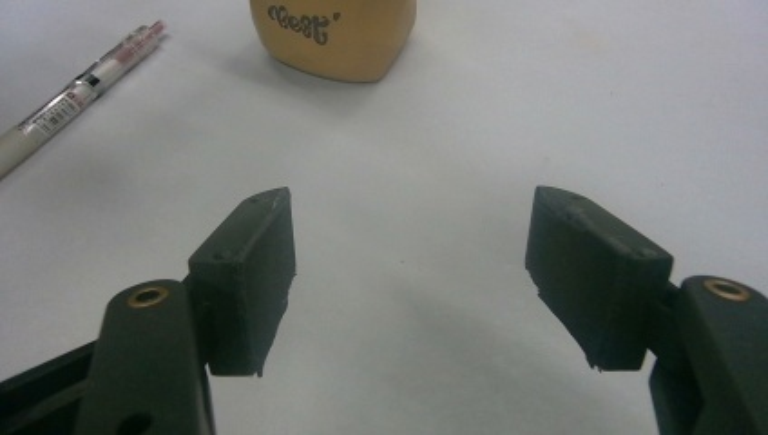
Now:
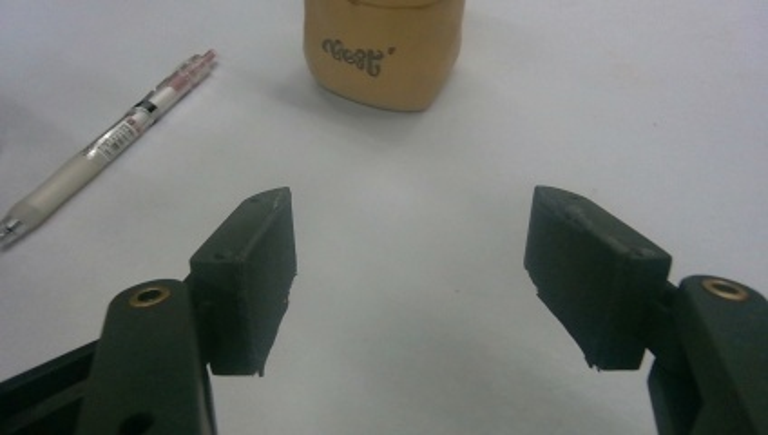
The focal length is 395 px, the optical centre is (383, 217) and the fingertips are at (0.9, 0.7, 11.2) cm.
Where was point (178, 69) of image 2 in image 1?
[123, 41]
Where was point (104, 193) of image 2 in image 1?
[43, 170]
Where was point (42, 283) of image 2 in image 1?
out of view
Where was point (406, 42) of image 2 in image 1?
[351, 7]
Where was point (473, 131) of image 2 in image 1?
[428, 101]
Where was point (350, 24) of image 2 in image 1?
out of view
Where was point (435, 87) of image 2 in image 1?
[389, 57]
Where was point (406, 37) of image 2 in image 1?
[351, 1]
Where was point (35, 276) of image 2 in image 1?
out of view
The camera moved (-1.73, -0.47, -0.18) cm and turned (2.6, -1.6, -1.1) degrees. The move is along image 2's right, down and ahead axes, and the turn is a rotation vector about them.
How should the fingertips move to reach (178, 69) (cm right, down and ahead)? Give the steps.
In image 1: (123, 41)
Lens distortion: small
Without the rotation = (123, 41) rotated by (-2.6, 1.6, 1.1) degrees = (146, 60)
Disparity in x = 146 - 178 = -32 px
Pixels from centre = 146 - 383 = -237 px
Depth = (focal length * move right - pixels from centre * move ahead) / disparity = (395 * (-1.73) - (-237) * (-0.18)) / (-32) = (-683.35 - 42.66) / (-32) = -726.01 / (-32) = 22.7 cm
Right of the camera: about -11.9 cm
Down from the camera: about -8.6 cm
From the fingertips = (right, down, depth) - fingertips = (-11.9, -8.6, 22.7) - (0.9, 0.7, 11.2) = (-12.8, -9.3, 11.5) cm
Is that point where the fingertips would close? no
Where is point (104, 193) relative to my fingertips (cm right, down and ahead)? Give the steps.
In image 1: (43, 170)
Lens distortion: small
Without the rotation = (43, 170) rotated by (-2.6, 1.6, 1.1) degrees = (64, 183)
Disparity in x = 64 - 104 = -40 px
Pixels from centre = 64 - 383 = -319 px
Depth = (focal length * move right - pixels from centre * move ahead) / disparity = (395 * (-1.73) - (-319) * (-0.18)) / (-40) = (-683.35 - 57.42) / (-40) = -740.77 / (-40) = 18.5 cm
Right of the camera = (x - centre x) * depth / focal length = (104 - 383) * 18.5 / 395 = -13.1 cm
Down from the camera = (y - centre y) * depth / focal length = (193 - 217) * 18.5 / 395 = -1.1 cm
From the fingertips = (right, down, depth) - fingertips = (-13.1, -1.1, 18.5) - (0.9, 0.7, 11.2) = (-14.0, -1.8, 7.3) cm
Is that point where the fingertips would close? no
